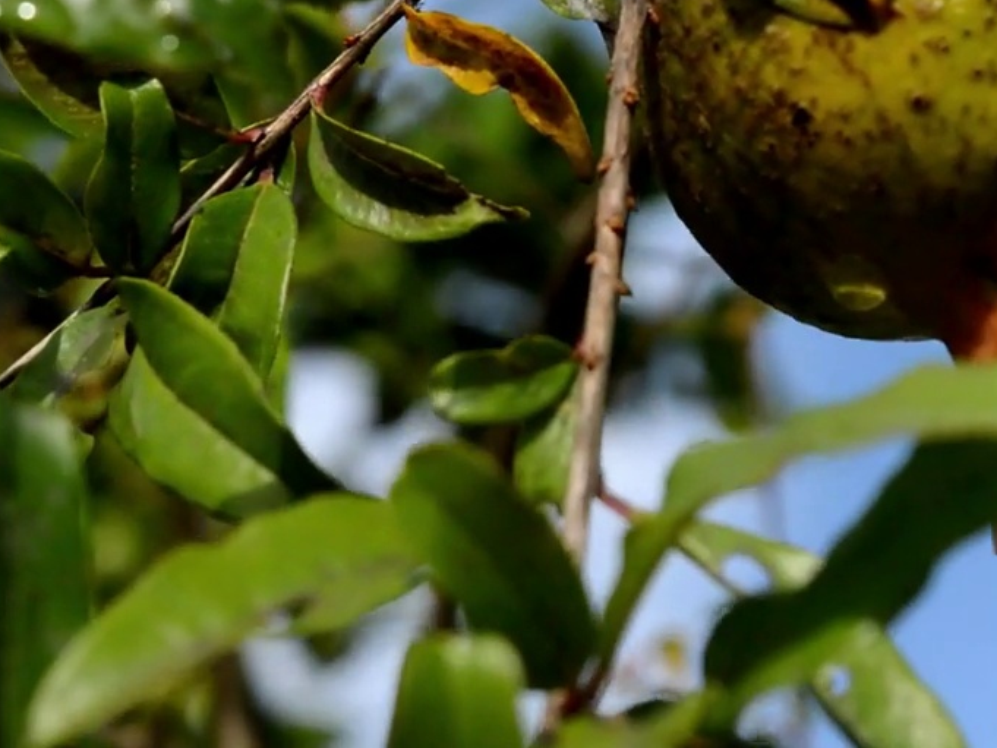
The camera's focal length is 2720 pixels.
Is the pomegranate @ <945, 82> nearer to the camera than the green leaf @ <889, 420>, or the other way round?
green leaf
Does the gap between the lens and the surface at <366, 164> exceed 0.53 m?
No.
how far away is the branch @ <376, 28> from the camera in this shot
[metres] Leave out the unit.
0.35
From this vantage point, how far off is the yellow leaf @ <502, 69> (metres)? Leave out the unit.
0.36
I'd like the distance from the camera to the surface at <925, 521>. [metres] Leave out the unit.
0.27
Distance from the green leaf @ <889, 420> to the branch @ <376, 28> (metres)? Leave out the unit.
0.13
Which one's nearer, the surface at <864, 564> or the surface at <905, 135>?
surface at <864, 564>
